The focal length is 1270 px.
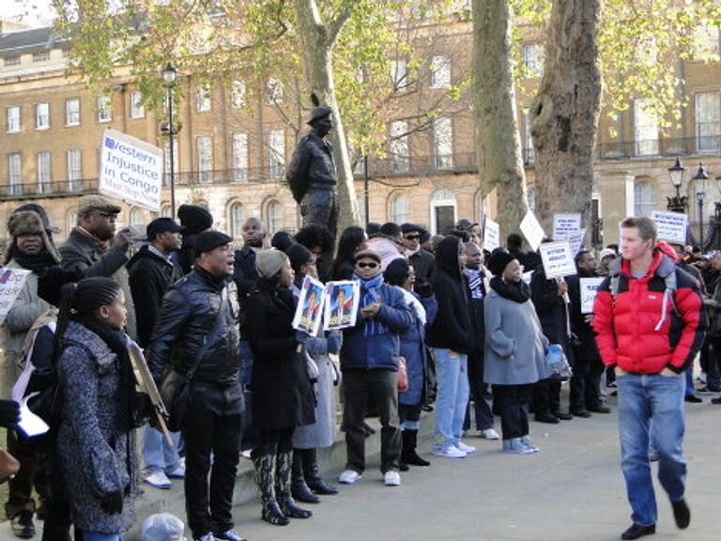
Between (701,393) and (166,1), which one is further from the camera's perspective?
(166,1)

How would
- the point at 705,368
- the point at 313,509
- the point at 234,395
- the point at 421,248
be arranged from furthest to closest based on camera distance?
the point at 705,368
the point at 421,248
the point at 313,509
the point at 234,395

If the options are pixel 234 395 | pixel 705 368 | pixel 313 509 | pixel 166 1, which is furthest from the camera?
pixel 166 1

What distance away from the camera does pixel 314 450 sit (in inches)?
390

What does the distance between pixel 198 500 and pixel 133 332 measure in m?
1.32

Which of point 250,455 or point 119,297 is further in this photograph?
point 250,455

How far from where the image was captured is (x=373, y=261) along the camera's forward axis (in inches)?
400

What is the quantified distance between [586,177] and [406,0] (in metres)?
12.8

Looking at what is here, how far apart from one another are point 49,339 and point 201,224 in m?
2.99

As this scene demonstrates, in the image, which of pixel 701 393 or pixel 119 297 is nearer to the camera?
pixel 119 297

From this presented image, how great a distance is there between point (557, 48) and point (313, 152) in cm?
677

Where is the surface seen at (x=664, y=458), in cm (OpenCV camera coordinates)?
(200, 124, 834)

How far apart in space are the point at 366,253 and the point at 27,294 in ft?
9.78

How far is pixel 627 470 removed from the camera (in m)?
8.25

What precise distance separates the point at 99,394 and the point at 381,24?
27545mm

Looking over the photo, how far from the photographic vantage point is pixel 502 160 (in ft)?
65.9

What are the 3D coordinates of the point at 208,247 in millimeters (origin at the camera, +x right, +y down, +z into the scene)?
(-934, -142, 7797)

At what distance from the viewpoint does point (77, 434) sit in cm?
638

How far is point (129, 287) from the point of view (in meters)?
8.76

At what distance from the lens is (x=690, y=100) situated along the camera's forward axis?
61031 millimetres

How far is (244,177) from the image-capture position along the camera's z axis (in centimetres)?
7481

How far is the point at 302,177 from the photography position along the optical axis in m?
13.4

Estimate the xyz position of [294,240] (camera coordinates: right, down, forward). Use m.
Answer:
(-0.56, -0.25, 10.77)
